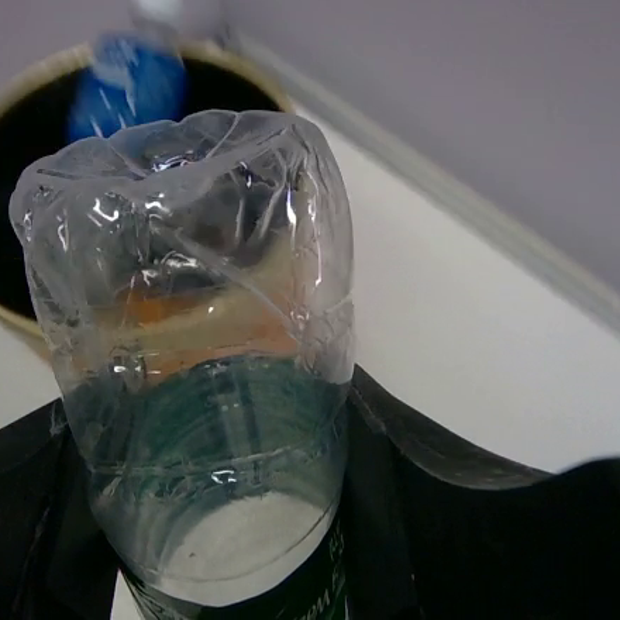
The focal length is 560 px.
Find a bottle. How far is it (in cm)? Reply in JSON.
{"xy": [133, 81], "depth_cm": 33.0}
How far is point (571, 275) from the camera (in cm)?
56.9
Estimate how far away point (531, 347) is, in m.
0.537
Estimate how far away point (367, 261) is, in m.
0.584
